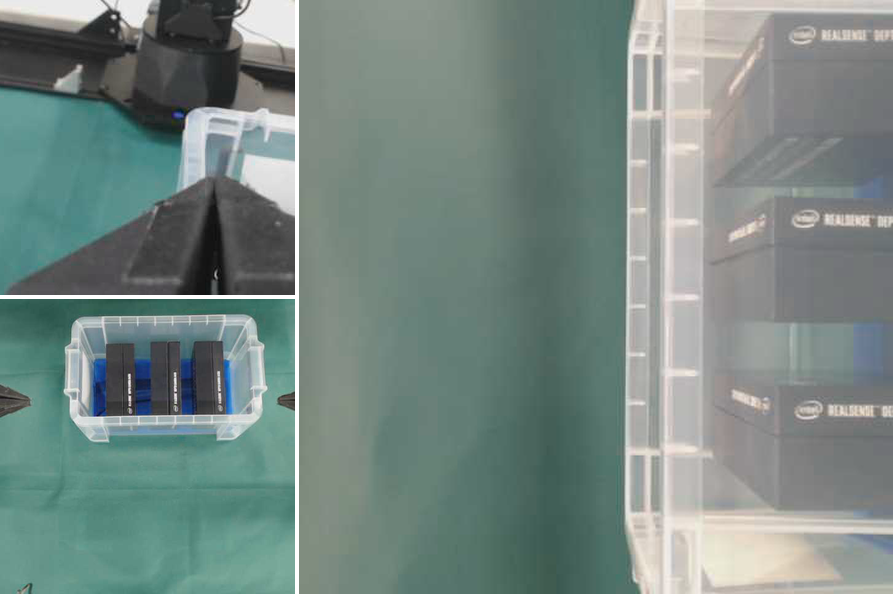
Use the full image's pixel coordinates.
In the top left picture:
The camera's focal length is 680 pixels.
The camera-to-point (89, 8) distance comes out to 45.7 in.
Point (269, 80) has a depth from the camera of 37.3 in.
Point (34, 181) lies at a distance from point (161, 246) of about 23.2 in.
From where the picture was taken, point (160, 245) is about 3.8 in away.
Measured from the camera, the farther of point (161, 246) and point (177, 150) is point (177, 150).
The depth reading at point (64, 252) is 22.8 in.
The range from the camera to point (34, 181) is 26.6 in.
